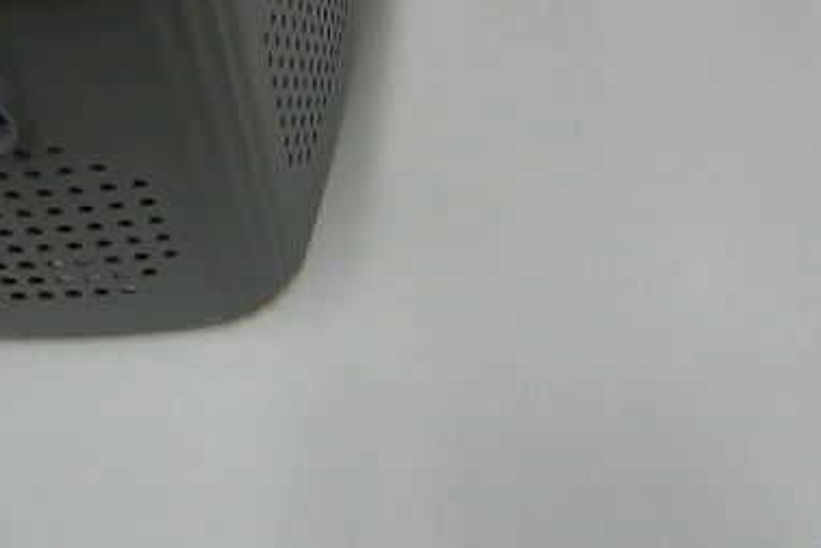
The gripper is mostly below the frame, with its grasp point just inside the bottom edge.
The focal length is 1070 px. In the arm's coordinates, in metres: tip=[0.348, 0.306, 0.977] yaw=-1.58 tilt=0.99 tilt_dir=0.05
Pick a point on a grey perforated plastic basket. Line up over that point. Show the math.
Grey perforated plastic basket: pixel (185, 101)
Where the gripper would land: below the image
Offset right in the image ≈ -0.076 m
Offset up in the image ≈ 0.182 m
Image right, in the arm's axes = (cos(yaw), sin(yaw)) = (cos(-1.58), sin(-1.58)) = (-0.009, -1.000)
Image up, in the arm's axes = (-sin(yaw), cos(yaw)) = (1.000, -0.009)
Move = offset right · image right + offset up · image up = -0.076 · (-0.009, -1.000) + 0.182 · (1.000, -0.009) = (0.183, 0.074) m
New position = tip + move = (0.348, 0.306) + (0.183, 0.074) = (0.531, 0.380) m
Distance to move = √(0.183² + 0.074²) = 0.197 m
Lined up to begin with (within 0.02 m)? 0.197 ≥ 0.02, so no
